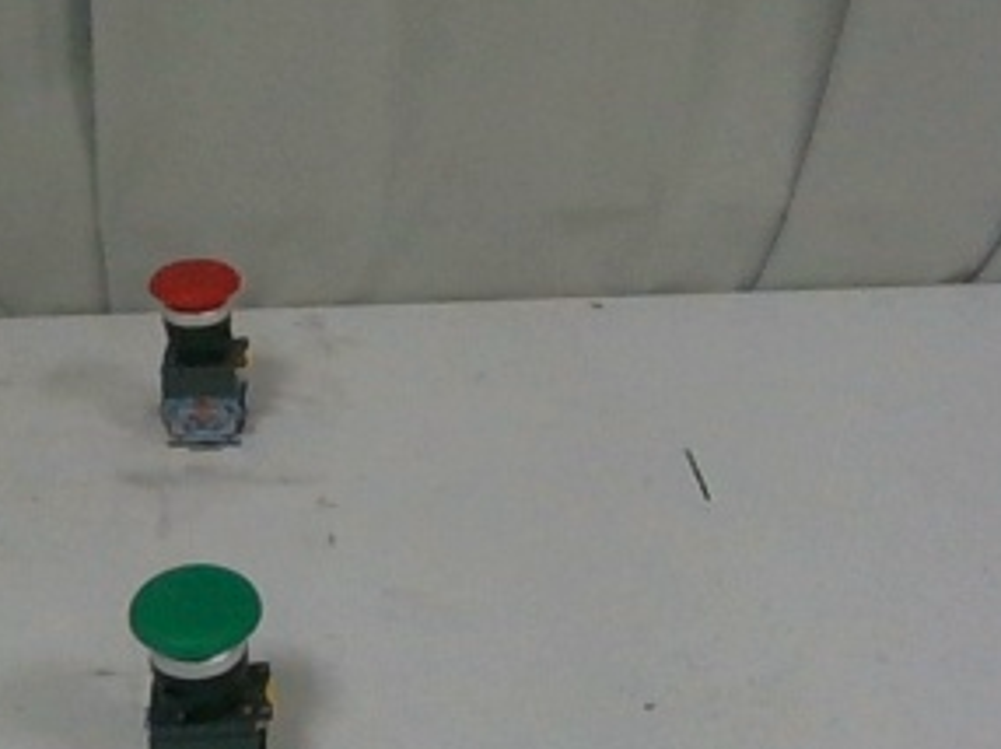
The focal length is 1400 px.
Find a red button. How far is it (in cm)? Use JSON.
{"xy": [190, 285], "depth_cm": 58.4}
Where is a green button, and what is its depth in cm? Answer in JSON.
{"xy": [197, 610], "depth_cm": 40.2}
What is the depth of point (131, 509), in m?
0.574
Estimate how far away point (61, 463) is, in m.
0.603
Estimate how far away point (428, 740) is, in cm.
45.8
